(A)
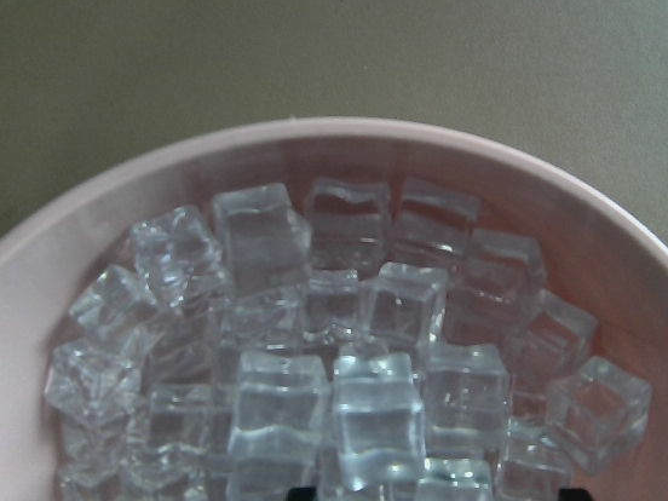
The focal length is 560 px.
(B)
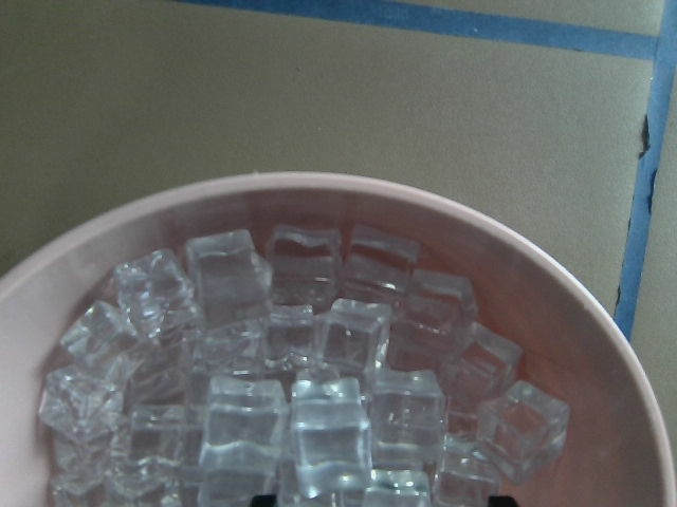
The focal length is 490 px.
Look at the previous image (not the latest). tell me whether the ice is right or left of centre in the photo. right
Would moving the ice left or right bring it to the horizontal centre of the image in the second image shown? left
